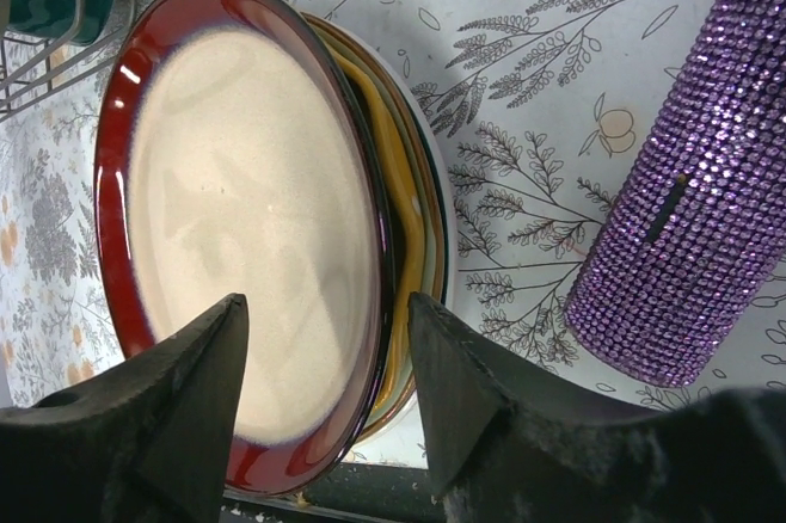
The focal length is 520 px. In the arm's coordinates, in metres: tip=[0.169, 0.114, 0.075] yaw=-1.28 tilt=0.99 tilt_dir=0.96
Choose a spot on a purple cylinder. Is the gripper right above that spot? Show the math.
Purple cylinder: at (728, 183)
Going straight down, the gripper lands at: (365, 294)
Error right in the image ≈ 0.086 m
Error up in the image ≈ 0.037 m
Image right, in the arm's axes = (cos(yaw), sin(yaw)) = (cos(-1.28), sin(-1.28)) = (0.287, -0.958)
Image up, in the arm's axes = (-sin(yaw), cos(yaw)) = (0.958, 0.287)
Move = error right · image right + error up · image up = 0.086 · (0.287, -0.958) + 0.037 · (0.958, 0.287) = (0.060, -0.072) m
New position = tip + move = (0.169, 0.114) + (0.060, -0.072) = (0.229, 0.042) m
Length of the move = √(0.060² + (-0.072)²) = 0.094 m
Lined up (within 0.02 m)? 0.094 ≥ 0.02, so no
